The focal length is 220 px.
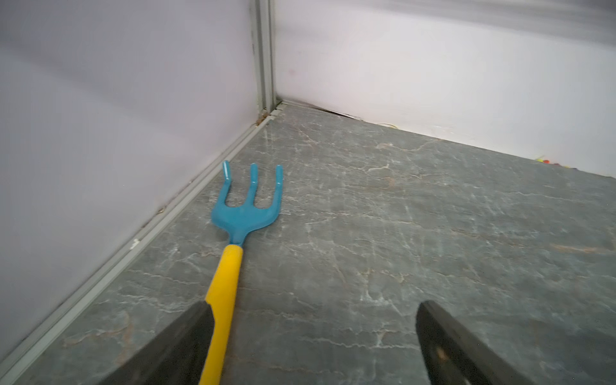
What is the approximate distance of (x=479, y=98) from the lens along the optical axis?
37.2 centimetres

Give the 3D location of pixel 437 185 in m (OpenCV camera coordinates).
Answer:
(0.178, -0.005, 0.304)

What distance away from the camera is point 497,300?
19.6 centimetres

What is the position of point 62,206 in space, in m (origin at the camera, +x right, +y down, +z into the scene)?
(-0.222, 0.014, 0.193)

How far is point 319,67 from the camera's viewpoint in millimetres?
426

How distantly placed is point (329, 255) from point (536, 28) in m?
0.423

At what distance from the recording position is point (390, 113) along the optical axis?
43.0cm

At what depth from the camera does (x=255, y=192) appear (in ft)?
0.862

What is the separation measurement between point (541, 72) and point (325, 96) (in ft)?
1.135

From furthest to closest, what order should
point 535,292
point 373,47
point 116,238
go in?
point 373,47 > point 116,238 > point 535,292

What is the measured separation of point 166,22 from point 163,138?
12.2 cm

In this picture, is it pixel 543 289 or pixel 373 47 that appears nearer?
pixel 543 289

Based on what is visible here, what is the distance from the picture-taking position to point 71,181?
0.195 metres

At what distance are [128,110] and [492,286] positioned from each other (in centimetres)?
39.9

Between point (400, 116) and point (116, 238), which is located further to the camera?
point (400, 116)

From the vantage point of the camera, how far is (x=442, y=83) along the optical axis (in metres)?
0.378

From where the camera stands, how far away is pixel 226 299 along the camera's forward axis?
163mm

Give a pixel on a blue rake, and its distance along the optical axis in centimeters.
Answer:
[246,213], 23.4 centimeters
